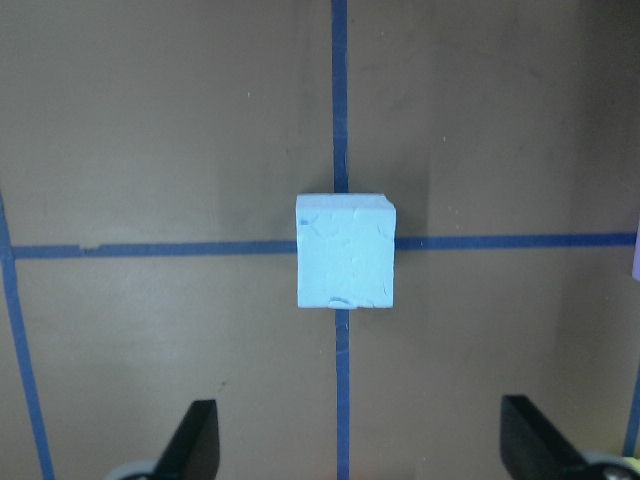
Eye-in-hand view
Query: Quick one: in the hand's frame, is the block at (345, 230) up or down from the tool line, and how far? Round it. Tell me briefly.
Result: It's 5 centimetres up.
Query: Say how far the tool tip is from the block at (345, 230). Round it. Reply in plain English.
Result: Straight-line range from the fingertips to the block at (345, 230): 13 centimetres.
